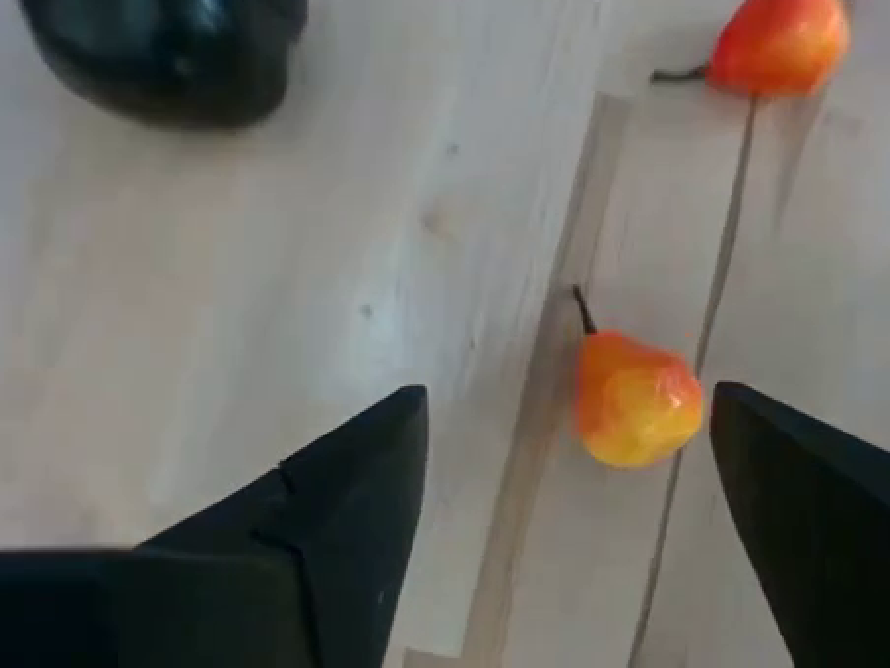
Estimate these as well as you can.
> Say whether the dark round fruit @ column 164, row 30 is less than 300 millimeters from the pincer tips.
Yes.
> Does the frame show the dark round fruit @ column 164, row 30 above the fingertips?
Yes.
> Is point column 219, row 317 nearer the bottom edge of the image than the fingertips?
No.
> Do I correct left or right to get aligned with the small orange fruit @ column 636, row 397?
Right.
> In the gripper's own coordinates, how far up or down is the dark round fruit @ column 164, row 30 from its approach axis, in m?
0.064 meters up.
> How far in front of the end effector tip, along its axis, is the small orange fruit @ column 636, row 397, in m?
0.035 meters.
